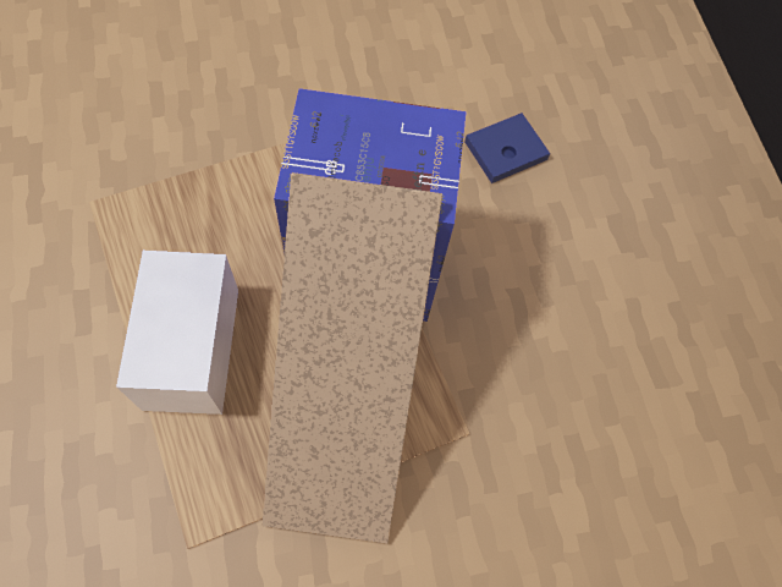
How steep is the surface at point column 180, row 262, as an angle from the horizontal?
0 degrees.
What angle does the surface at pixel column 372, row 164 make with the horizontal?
0 degrees.
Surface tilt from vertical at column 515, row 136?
90 degrees.
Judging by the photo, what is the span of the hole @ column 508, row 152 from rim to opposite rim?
0.6 inches.
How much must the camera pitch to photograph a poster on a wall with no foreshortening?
66 degrees.
